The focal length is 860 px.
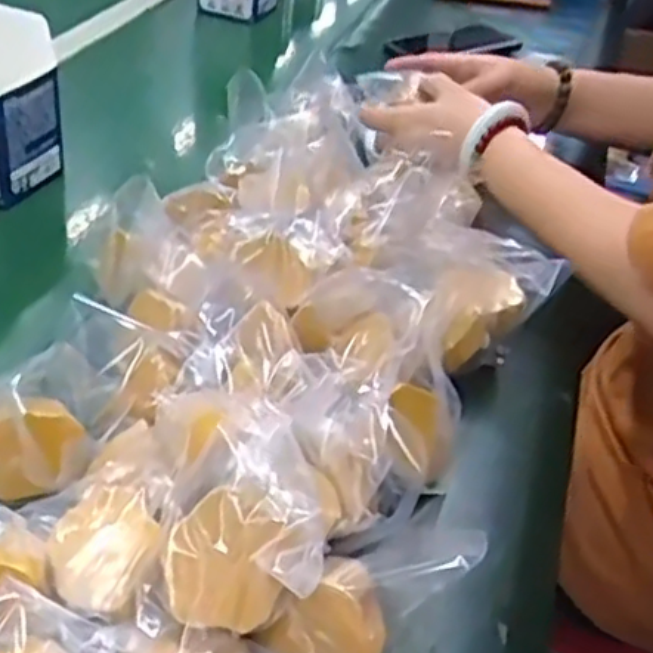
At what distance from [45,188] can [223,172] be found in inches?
6.02

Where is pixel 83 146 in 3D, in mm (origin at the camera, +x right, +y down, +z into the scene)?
(-363, -268, 1265)

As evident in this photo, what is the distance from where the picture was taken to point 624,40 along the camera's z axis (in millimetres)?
1526

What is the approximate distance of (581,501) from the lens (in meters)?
0.694

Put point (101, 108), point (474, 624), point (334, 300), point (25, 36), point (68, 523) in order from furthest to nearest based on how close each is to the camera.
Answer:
point (101, 108) > point (25, 36) > point (334, 300) > point (474, 624) > point (68, 523)

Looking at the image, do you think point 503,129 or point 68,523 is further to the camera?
point 503,129

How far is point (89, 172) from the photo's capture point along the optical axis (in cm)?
129.6

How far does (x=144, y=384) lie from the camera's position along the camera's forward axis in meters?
0.437

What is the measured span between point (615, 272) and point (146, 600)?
354 mm

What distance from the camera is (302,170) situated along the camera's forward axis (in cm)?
65.1

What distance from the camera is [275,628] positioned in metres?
0.343

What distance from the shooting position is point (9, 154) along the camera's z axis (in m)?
0.624

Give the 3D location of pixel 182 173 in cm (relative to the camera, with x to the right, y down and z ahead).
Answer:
(-21.4, -22.5, 126.4)

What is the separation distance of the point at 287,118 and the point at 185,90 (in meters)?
0.480

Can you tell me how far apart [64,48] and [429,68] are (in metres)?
0.603

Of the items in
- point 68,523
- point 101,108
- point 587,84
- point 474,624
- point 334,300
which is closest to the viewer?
point 68,523

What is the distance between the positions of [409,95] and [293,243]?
0.237 metres

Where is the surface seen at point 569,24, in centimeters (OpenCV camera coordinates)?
(28.1, -35.3, 106.5)

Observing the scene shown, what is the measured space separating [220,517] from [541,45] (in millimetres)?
920

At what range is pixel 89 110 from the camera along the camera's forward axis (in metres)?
1.211

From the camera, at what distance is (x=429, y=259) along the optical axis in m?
0.543

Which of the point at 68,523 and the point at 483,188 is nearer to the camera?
the point at 68,523

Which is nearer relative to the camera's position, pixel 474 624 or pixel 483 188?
pixel 474 624
